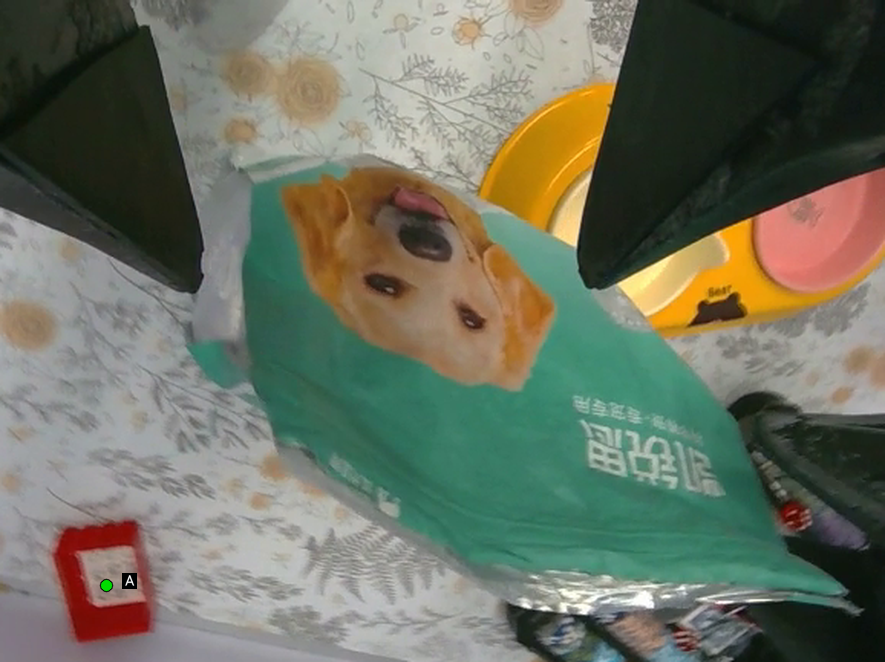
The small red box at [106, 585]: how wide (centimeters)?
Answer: From the image, the width of the small red box at [106, 585] is estimated at 7.2 cm.
